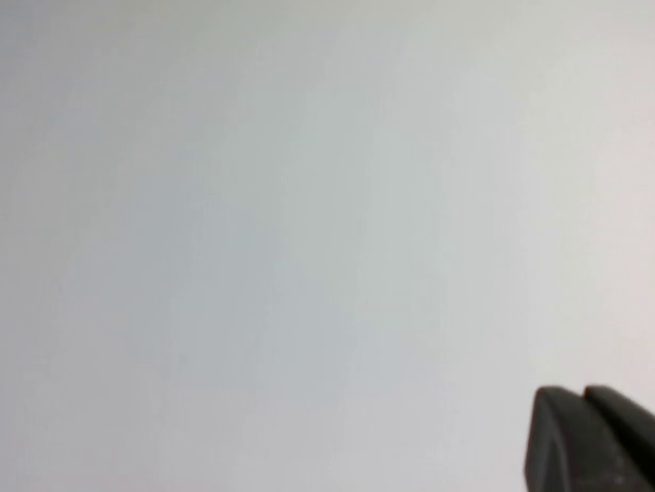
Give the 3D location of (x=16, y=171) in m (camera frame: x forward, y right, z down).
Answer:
(0.594, -0.284, -0.068)

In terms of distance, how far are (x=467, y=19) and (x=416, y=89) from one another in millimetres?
84

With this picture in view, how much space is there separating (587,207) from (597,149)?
0.055 meters

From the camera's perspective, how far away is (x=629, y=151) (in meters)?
0.593

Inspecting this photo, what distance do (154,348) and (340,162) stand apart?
0.769ft

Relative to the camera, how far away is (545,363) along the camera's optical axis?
1.829 feet

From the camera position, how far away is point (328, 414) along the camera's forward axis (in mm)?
550

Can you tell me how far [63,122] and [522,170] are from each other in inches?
16.62

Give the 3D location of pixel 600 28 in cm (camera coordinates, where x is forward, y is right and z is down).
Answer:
(61.5, 25.4, -20.3)

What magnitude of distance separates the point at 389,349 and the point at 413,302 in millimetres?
46

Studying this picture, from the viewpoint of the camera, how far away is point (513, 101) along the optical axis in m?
0.603

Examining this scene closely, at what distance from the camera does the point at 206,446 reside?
54.5cm

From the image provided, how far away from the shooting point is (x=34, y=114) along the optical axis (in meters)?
0.603

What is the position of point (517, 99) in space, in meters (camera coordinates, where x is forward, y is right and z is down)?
(0.604, 0.175, -0.135)

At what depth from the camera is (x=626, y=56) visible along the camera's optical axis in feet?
1.998

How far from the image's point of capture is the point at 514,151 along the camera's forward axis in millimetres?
595

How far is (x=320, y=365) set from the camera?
1.831ft

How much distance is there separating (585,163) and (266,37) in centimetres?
31.5
